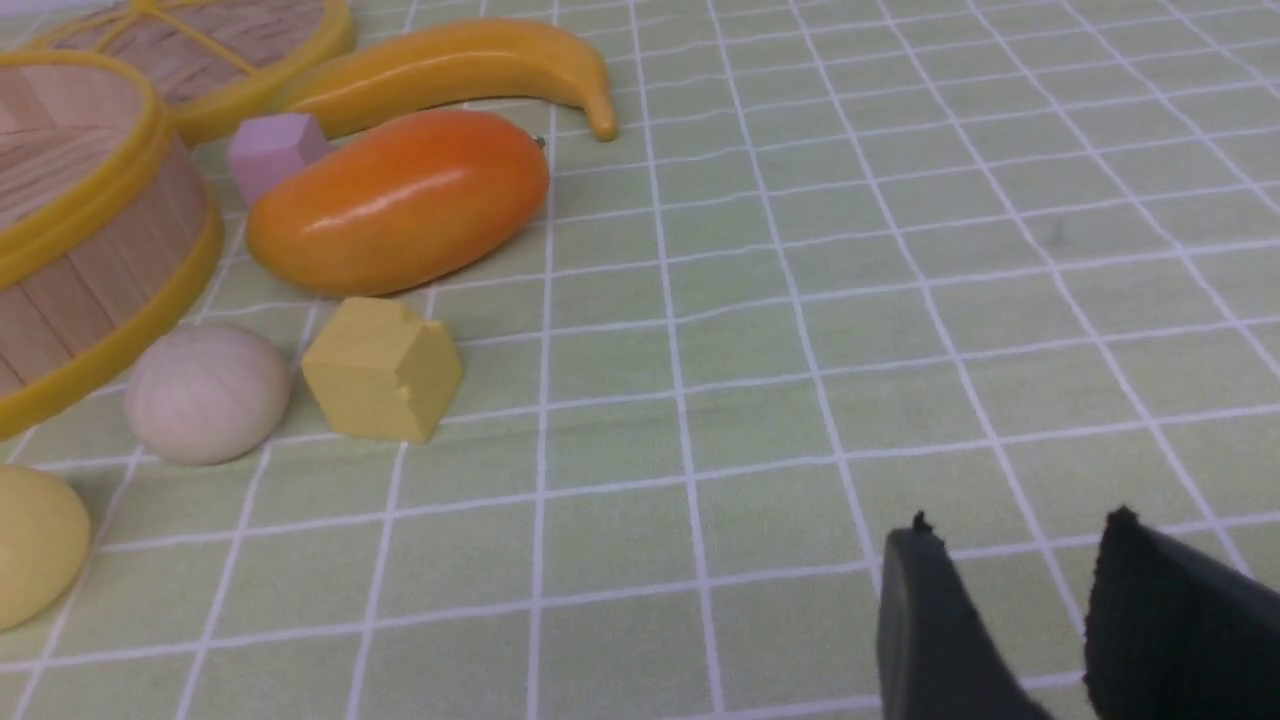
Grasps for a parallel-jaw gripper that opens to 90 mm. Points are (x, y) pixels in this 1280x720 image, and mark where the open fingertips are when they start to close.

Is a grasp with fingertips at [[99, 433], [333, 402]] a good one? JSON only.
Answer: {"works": false, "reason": "blocked"}

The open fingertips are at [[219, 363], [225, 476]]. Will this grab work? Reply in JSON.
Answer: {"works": true}

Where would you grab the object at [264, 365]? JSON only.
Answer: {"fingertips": [[124, 474], [310, 358]]}

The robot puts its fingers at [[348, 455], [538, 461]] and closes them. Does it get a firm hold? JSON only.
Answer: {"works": false, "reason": "slips"}

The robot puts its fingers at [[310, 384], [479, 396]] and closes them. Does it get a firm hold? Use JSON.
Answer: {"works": true}

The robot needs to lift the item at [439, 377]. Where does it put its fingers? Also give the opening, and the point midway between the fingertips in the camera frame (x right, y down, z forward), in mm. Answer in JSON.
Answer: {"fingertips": [[367, 480], [443, 316]], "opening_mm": 78, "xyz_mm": [-85, 5, 309]}

